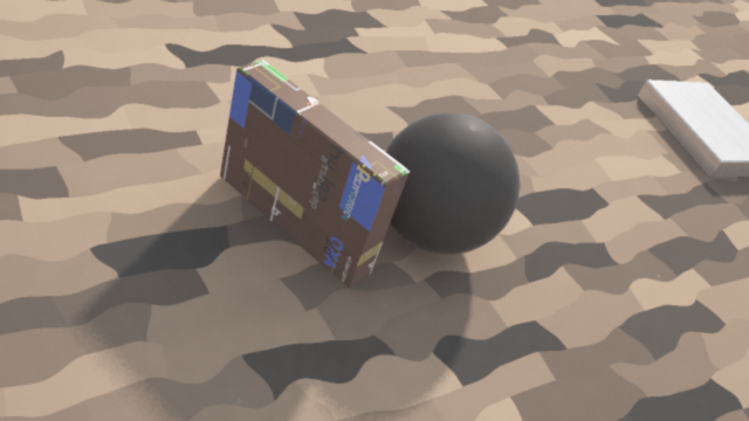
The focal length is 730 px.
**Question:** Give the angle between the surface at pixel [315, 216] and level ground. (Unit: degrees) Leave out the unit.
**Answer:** 90

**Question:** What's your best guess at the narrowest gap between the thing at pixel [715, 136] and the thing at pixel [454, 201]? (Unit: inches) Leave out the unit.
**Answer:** 6

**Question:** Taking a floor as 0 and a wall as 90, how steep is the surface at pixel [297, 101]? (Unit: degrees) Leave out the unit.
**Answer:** 0

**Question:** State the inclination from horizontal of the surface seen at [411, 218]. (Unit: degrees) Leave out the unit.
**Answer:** 88

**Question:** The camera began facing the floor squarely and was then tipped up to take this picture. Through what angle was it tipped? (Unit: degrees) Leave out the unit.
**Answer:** 49

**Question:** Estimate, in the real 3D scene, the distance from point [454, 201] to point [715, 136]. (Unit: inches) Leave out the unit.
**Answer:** 9

